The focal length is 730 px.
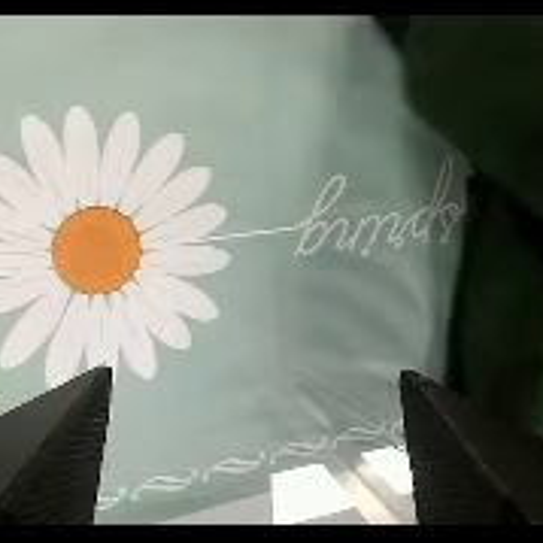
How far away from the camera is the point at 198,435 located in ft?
1.132

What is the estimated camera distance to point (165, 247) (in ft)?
1.070

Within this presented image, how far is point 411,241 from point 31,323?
7.57 inches

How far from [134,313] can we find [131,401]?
41 mm

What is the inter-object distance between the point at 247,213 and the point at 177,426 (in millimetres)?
105

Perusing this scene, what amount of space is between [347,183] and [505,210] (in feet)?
0.323

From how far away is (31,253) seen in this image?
0.993ft

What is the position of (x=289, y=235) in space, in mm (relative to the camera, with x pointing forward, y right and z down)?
(351, 9, -17)

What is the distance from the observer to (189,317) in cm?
33.5

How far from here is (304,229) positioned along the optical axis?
0.354 metres

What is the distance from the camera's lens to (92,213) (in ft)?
1.020

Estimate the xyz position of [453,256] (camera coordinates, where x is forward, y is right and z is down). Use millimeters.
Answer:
(392, 98, -8)

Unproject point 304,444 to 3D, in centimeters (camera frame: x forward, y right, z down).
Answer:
(37.0, 1.7, 8.8)

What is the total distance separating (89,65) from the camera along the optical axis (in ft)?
0.993

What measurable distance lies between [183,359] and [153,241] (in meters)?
0.057

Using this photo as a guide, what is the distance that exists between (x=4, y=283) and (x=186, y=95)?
112mm

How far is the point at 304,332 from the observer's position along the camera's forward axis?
362mm

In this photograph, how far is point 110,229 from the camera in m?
0.315
